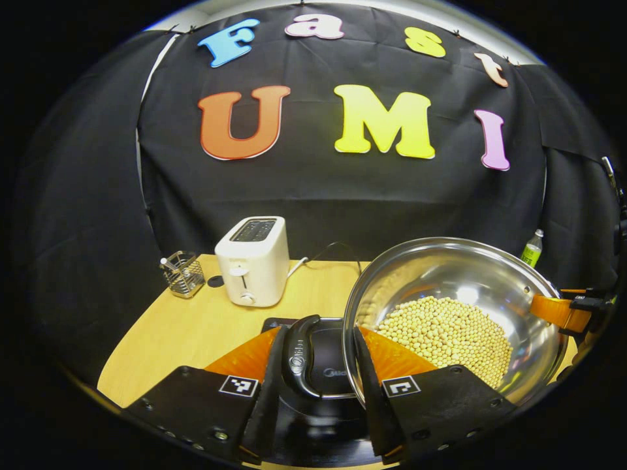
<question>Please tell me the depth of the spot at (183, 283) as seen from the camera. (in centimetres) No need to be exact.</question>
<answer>around 39 centimetres</answer>
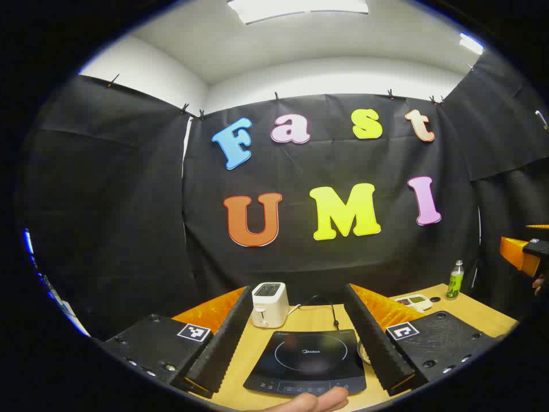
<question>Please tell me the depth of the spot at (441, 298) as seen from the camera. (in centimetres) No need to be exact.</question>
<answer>around 42 centimetres</answer>
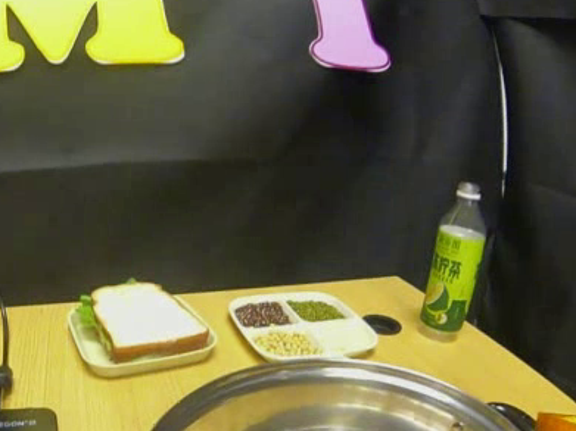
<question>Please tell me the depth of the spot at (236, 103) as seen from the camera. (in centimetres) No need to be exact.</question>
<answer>around 69 centimetres</answer>
